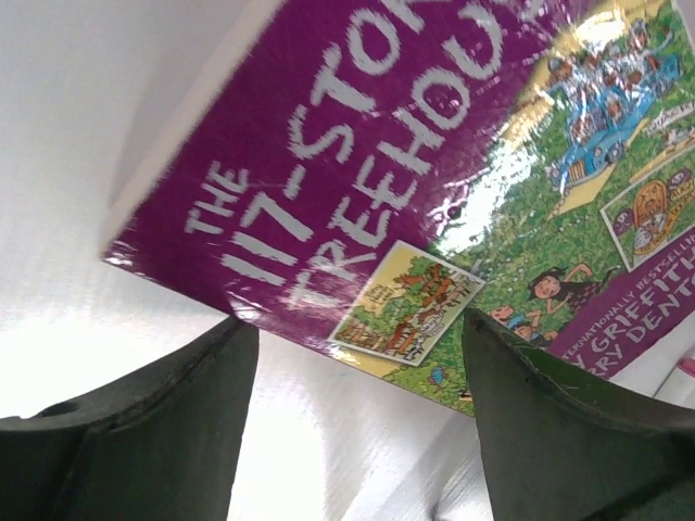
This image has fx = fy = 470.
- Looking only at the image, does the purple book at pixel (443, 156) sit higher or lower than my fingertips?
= higher
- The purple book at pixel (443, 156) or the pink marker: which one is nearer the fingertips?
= purple book
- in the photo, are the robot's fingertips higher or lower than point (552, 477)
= higher
